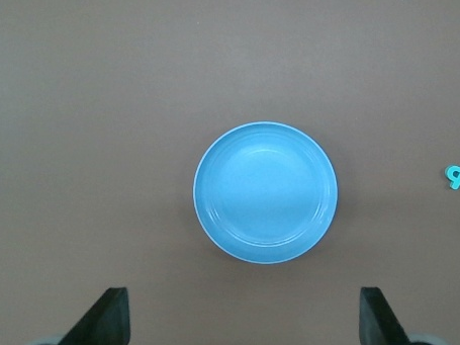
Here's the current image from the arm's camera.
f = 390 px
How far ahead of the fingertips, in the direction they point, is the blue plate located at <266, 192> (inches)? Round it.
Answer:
The blue plate located at <266, 192> is 15in ahead.
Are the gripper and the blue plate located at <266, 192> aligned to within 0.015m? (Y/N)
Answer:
N
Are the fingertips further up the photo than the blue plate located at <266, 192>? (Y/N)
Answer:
N.
